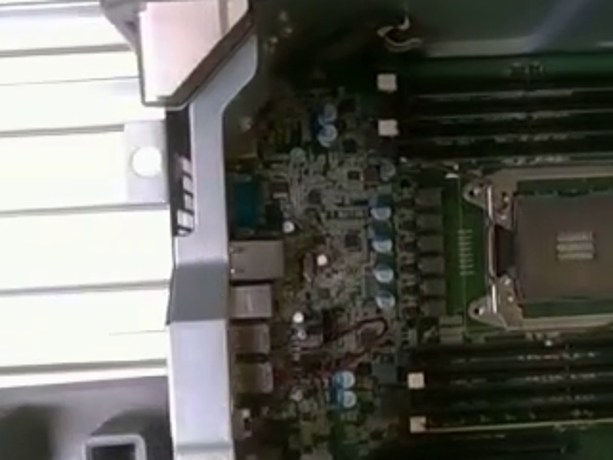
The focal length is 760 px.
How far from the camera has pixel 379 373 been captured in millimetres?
352

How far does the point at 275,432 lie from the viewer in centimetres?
35.1

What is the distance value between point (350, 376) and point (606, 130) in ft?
0.55

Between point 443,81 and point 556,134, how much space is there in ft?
0.19

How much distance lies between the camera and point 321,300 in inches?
13.89

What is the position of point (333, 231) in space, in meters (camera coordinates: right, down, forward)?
(0.013, 0.001, 0.356)

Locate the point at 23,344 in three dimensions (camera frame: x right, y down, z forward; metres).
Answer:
(-0.142, 0.058, 0.379)

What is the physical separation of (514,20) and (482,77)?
1.66 inches

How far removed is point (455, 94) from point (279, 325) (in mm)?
135

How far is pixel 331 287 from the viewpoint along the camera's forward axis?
35.4cm

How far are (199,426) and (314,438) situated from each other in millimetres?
156

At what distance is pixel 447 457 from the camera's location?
0.35 m

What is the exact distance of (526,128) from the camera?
14.08 inches

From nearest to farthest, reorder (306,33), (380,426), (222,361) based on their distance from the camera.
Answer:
(222,361), (306,33), (380,426)

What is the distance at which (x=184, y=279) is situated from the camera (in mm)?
219

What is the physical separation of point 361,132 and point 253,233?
70mm

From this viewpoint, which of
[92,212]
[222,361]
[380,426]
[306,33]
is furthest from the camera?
[92,212]

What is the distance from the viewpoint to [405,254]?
35.4 centimetres

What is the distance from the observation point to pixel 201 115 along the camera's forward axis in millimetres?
226

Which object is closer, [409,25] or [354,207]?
[409,25]

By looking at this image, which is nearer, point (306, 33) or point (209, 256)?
point (209, 256)

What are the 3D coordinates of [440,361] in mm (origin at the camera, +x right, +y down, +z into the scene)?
(62, 62, 347)

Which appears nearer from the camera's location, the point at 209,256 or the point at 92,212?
the point at 209,256
